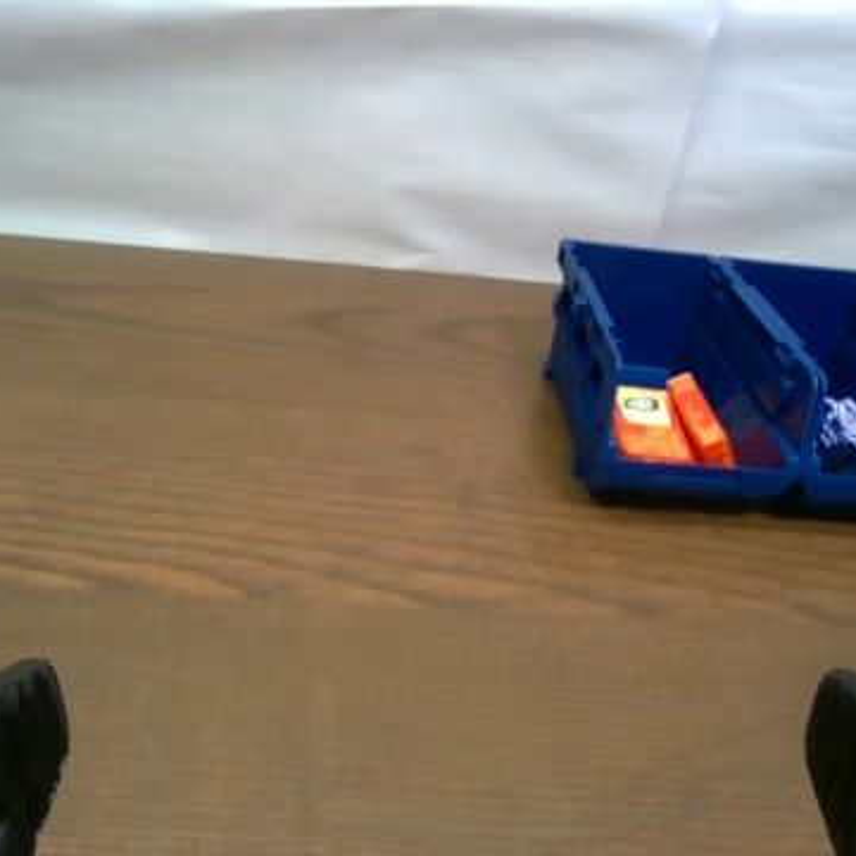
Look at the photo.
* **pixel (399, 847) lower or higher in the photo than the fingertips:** Lower.
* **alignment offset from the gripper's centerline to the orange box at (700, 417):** Right by 14.2 cm; down by 10.5 cm.
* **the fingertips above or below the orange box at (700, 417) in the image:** Below.
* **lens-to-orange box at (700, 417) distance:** 41.9 cm.
